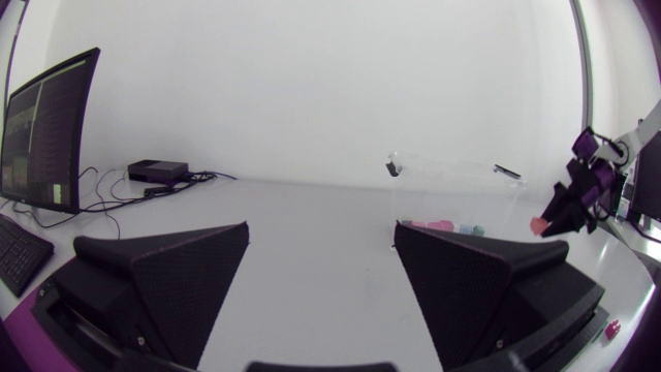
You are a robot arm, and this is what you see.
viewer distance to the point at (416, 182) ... 363 millimeters
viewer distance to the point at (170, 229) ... 427 millimeters
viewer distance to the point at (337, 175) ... 812 millimeters
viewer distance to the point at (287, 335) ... 231 millimeters
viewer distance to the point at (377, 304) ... 291 millimeters
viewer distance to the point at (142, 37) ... 690 millimeters
